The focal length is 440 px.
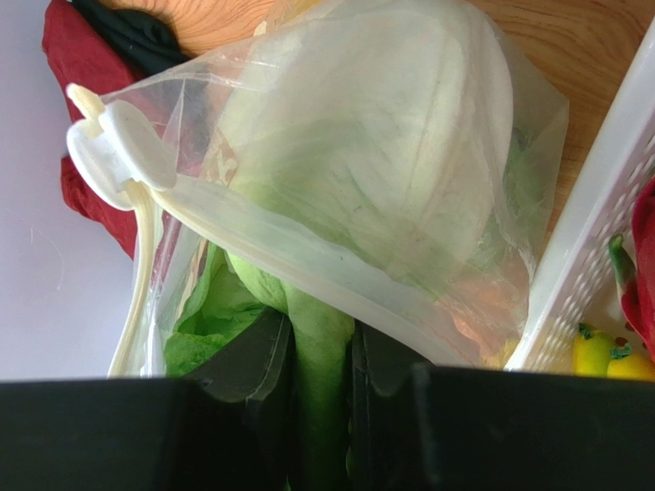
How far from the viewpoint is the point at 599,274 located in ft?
0.62

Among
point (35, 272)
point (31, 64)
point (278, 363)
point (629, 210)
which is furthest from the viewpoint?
point (35, 272)

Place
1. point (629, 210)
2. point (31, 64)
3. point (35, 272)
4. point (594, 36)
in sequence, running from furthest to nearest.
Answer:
point (35, 272)
point (31, 64)
point (594, 36)
point (629, 210)

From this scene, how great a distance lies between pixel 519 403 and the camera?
0.03m

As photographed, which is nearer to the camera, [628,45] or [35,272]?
[628,45]

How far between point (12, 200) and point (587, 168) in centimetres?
60.2

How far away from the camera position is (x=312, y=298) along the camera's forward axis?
10.1cm

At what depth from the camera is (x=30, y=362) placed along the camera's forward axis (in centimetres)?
60.3

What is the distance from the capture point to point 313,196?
0.359 ft

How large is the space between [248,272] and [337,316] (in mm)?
25

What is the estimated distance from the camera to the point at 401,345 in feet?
0.31

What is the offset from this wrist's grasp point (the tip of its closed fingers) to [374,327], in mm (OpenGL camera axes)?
(14, -2, 47)

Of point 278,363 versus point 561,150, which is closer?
point 278,363

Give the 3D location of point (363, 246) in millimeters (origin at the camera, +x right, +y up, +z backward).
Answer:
(9, 0, -109)

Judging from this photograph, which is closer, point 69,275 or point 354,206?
point 354,206

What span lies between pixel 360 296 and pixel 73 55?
44.8cm

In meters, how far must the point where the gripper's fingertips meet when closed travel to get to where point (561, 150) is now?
0.14

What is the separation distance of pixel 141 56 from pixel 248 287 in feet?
1.13

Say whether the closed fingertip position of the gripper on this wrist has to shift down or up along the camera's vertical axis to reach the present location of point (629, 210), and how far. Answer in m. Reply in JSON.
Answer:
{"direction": "up", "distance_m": 0.029}

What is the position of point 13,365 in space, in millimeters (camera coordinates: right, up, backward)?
(-428, -164, -588)

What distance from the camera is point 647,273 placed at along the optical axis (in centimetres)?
14.6

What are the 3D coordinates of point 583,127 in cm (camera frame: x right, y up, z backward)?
(11.7, 5.4, -20.1)

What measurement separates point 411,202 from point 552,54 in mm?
136

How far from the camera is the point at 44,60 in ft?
1.63

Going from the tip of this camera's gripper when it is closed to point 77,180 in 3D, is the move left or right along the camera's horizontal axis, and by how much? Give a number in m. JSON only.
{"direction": "left", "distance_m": 0.310}

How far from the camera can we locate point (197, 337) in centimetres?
12.9

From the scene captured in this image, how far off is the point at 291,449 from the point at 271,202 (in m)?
0.06
